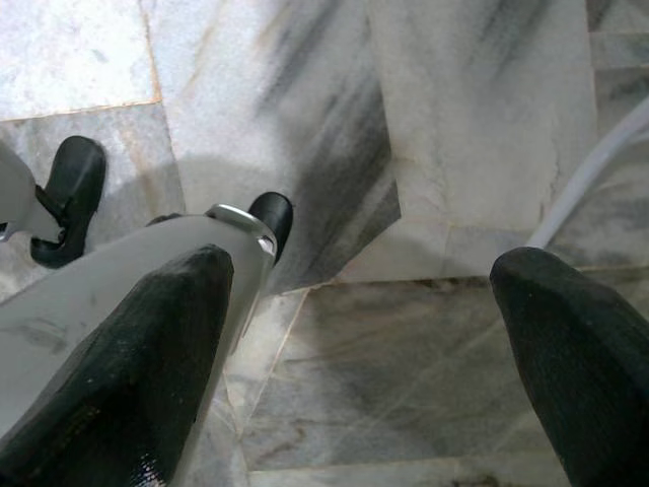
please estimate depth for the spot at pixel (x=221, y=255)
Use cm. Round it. Around 10 cm.
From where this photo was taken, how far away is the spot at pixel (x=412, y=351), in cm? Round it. Around 66 cm.
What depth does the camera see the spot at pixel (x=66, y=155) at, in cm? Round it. Around 57 cm.
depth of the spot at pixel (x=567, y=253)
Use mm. Around 647 mm.
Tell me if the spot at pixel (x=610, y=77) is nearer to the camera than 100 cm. Yes.
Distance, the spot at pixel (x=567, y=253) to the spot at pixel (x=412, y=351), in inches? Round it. Around 11 in.
